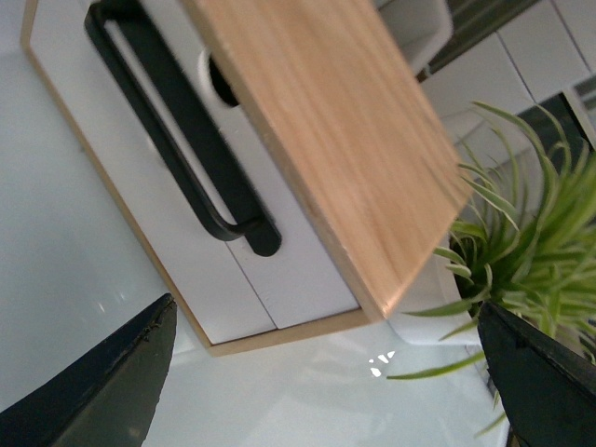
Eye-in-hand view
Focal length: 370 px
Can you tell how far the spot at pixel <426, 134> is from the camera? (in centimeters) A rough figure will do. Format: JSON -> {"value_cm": 36}
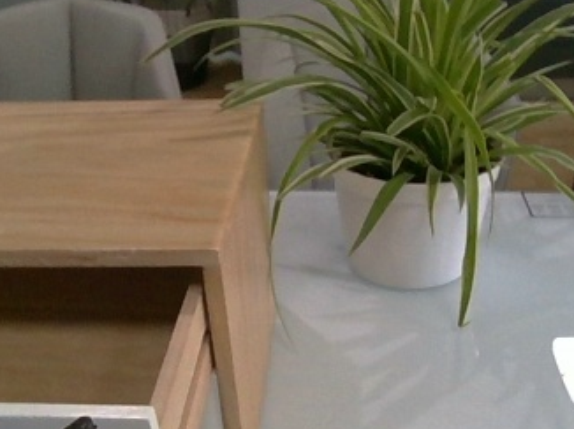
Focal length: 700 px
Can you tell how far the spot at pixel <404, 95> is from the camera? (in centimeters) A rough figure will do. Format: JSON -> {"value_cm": 65}
